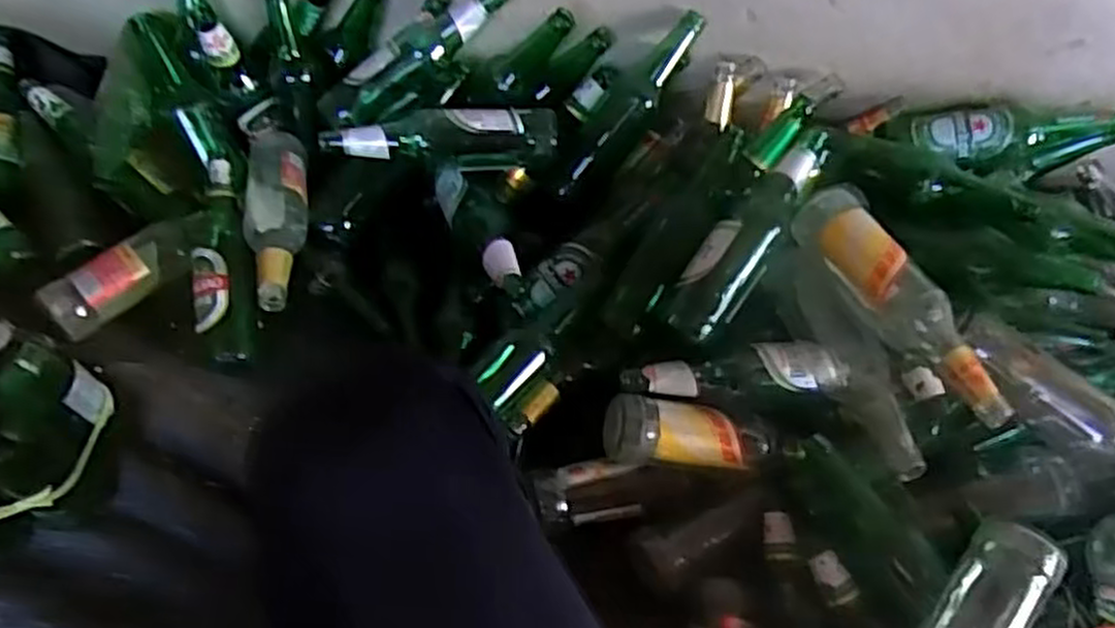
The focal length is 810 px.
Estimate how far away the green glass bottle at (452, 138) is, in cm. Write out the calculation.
Edge pixels: (318, 138), (558, 138)
Actual size: about 27.1 cm
Apparent size = 558 - 318 = 240 px
Depth = focal length * actual size / apparent size = 810 * 27.1 / 240 = 91.5 cm
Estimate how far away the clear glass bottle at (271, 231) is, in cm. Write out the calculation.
Edge pixels: (274, 129), (274, 312)
Actual size: about 21.1 cm
Apparent size = 312 - 129 = 183 px
Depth = focal length * actual size / apparent size = 810 * 21.1 / 183 = 93.4 cm
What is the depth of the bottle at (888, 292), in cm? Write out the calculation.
Edge pixels: (809, 199), (1003, 425)
Actual size: about 28.0 cm
Apparent size = sqrt((1003 - 809)^2 + (425 - 199)^2) = 298 px
Depth = focal length * actual size / apparent size = 810 * 28.0 / 298 = 76.1 cm
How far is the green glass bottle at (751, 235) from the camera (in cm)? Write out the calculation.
Edge pixels: (828, 132), (681, 336)
Actual size: about 26.1 cm
Apparent size = sqrt((828 - 681)^2 + (336 - 132)^2) = 251 px
Depth = focal length * actual size / apparent size = 810 * 26.1 / 251 = 84.2 cm
